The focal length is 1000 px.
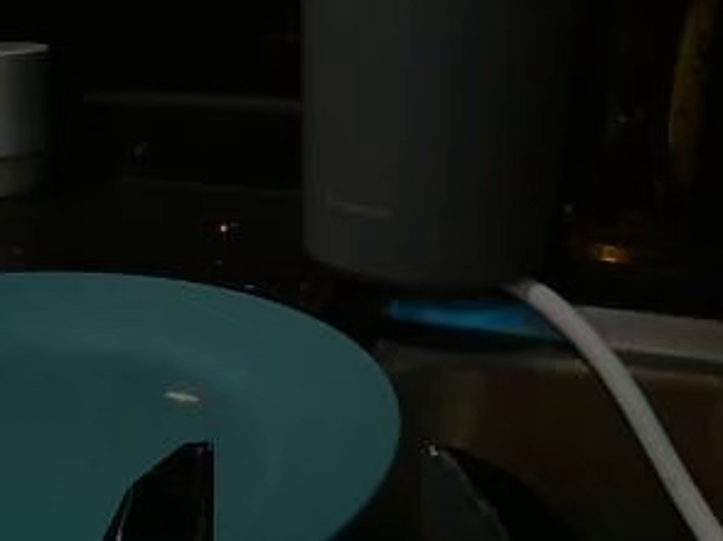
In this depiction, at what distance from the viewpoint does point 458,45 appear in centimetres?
39.6

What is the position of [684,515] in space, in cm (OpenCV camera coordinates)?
(12.7, 9.7, 40.1)

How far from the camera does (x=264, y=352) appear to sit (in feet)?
0.965

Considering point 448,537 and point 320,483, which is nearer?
point 448,537

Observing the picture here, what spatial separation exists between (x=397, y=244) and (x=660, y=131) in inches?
5.11

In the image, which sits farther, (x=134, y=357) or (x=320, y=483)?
(x=134, y=357)

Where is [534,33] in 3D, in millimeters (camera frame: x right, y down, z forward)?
(67, -93, 406)

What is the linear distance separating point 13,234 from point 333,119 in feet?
0.579

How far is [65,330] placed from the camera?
328mm

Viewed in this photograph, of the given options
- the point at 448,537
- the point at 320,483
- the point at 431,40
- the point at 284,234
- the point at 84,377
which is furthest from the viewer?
the point at 284,234

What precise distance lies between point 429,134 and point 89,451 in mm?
206

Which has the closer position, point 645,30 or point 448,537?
point 448,537

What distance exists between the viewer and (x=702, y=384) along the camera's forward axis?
0.421 m

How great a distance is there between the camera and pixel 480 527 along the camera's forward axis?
0.313ft

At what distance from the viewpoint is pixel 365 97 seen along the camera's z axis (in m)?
0.406

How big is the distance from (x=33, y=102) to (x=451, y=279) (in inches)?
10.55

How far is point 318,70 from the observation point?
0.420 m

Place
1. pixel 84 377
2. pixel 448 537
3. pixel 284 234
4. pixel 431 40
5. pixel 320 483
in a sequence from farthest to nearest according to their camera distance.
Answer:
pixel 284 234 → pixel 431 40 → pixel 84 377 → pixel 320 483 → pixel 448 537

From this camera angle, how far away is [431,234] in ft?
1.361

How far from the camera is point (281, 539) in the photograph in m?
0.195

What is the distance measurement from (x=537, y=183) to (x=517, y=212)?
15mm

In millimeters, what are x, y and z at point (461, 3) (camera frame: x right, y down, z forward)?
(37, -102, 392)

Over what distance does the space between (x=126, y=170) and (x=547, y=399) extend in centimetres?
29.5
